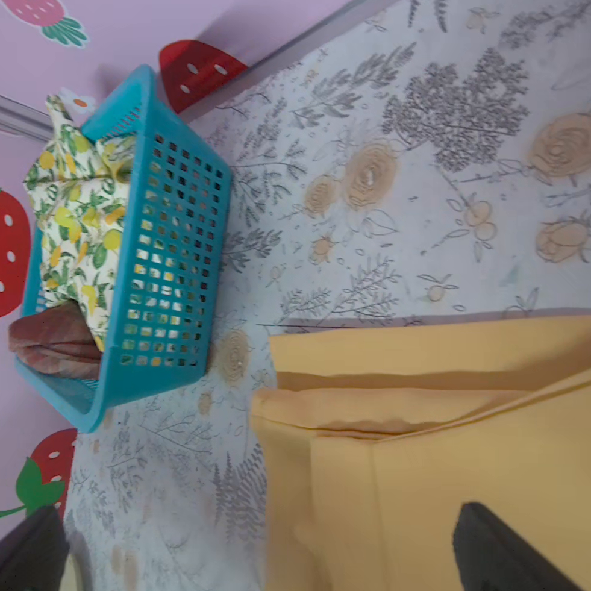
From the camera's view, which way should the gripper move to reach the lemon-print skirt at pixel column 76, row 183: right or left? Left.
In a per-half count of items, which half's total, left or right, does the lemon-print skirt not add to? Right.
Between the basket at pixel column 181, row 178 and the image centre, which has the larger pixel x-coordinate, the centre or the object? The centre.
